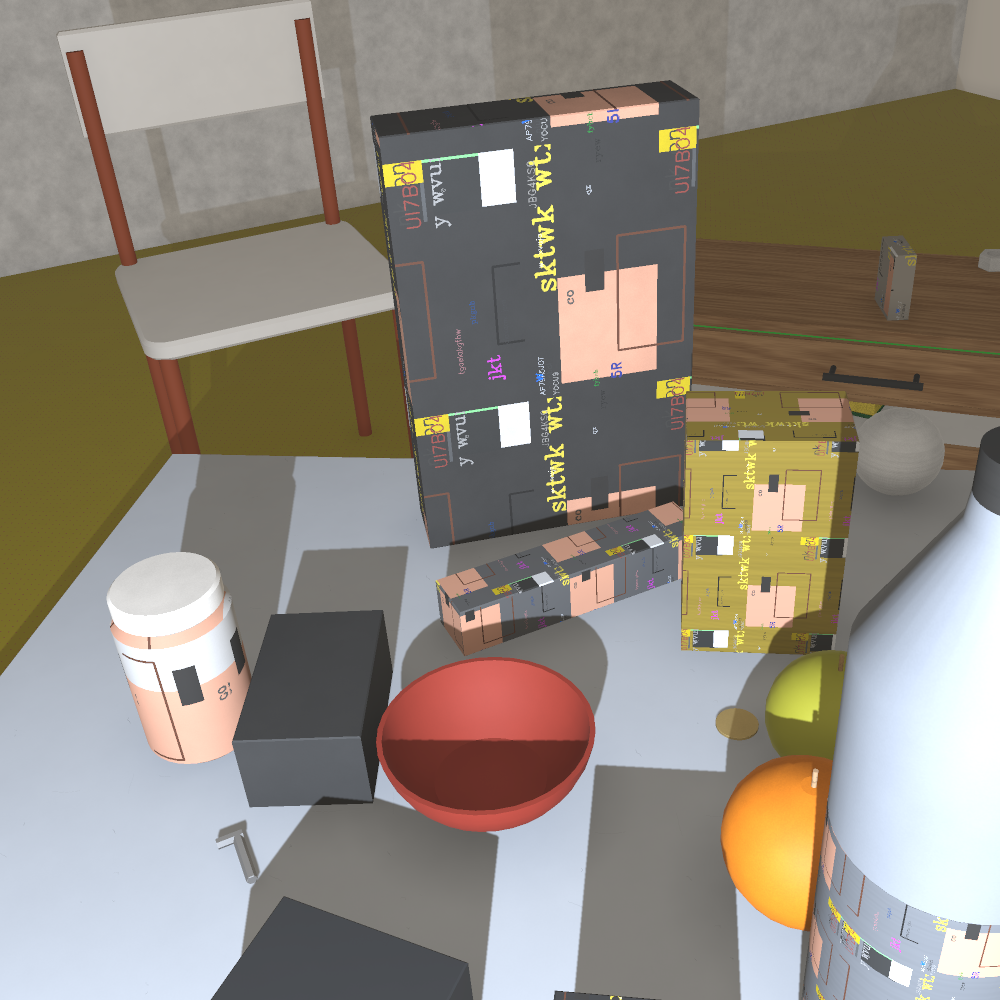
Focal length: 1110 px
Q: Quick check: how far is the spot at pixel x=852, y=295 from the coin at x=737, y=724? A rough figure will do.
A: 108 centimeters
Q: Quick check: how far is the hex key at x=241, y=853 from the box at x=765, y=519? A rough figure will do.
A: 35 centimeters
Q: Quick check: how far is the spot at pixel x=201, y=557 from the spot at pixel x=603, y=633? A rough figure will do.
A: 27 centimeters
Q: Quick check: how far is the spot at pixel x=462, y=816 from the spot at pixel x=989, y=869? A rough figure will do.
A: 28 centimeters
